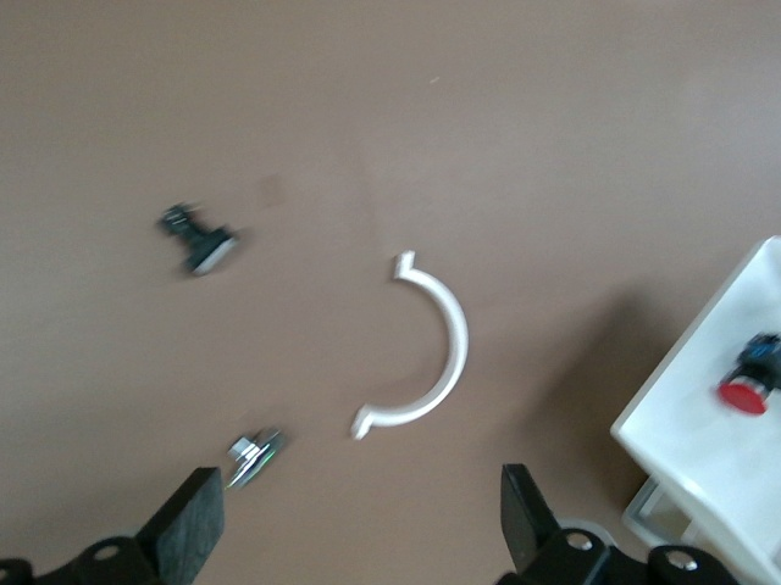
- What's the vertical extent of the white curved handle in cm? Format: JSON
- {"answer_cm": 1.8}
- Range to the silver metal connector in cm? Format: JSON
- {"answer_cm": 45.4}
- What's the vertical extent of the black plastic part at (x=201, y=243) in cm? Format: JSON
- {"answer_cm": 2.9}
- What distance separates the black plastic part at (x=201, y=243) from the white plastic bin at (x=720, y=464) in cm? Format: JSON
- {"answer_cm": 50.5}
